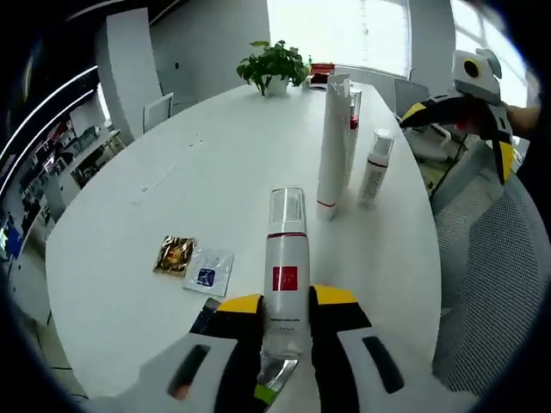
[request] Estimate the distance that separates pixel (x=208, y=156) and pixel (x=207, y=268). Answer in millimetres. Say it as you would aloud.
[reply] three hundred three millimetres
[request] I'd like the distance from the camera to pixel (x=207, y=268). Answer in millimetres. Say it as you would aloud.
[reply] two hundred fifteen millimetres
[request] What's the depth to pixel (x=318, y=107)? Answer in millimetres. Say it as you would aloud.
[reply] six hundred fifty-seven millimetres
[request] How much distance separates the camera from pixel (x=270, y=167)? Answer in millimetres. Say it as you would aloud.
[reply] three hundred sixty millimetres
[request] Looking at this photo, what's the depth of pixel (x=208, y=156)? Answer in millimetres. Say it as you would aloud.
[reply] four hundred twenty-one millimetres
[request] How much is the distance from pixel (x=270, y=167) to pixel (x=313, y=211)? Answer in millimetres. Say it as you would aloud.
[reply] one hundred forty-one millimetres
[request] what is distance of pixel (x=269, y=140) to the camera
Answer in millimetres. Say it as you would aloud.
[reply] four hundred forty-eight millimetres
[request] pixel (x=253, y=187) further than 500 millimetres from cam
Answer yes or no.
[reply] no
